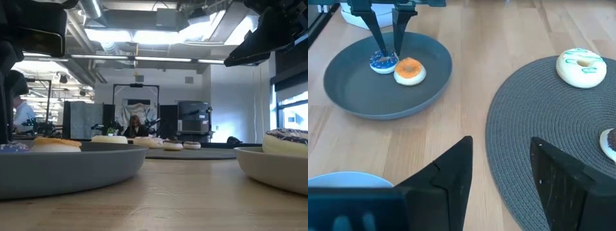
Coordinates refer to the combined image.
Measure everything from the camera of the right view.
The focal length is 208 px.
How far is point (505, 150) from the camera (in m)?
0.28
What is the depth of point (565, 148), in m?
0.28
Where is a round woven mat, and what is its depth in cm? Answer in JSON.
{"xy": [548, 115], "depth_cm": 31.8}
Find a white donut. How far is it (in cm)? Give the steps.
Location: (580, 66)
Edges: (559, 57), (603, 79)
Apparent size = √((603 − 559)² + (79 − 57)²) = 49 px
Real size ≈ 8.2 cm
Distance = focal length × real size ÷ apparent size = 208 × 8.2 ÷ 49 = 34.8 cm
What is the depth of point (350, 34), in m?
0.43
